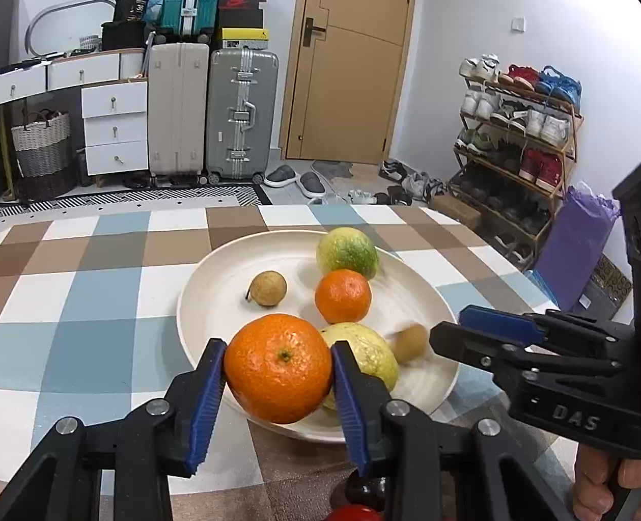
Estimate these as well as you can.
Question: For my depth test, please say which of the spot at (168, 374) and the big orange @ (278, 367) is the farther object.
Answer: The spot at (168, 374).

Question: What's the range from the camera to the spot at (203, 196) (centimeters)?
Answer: 157.3 cm.

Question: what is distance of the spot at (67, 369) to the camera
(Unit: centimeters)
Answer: 15.8 cm.

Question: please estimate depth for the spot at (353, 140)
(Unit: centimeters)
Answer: 240.9 cm.

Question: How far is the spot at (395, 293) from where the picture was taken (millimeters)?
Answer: 296 mm.

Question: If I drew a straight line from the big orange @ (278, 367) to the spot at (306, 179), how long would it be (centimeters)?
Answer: 189.0 cm.

